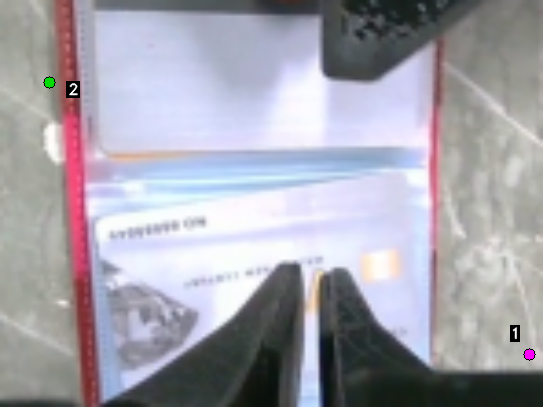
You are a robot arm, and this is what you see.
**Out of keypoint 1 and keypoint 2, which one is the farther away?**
Farther: keypoint 1

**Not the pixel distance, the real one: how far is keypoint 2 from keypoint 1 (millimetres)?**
About 172 millimeters.

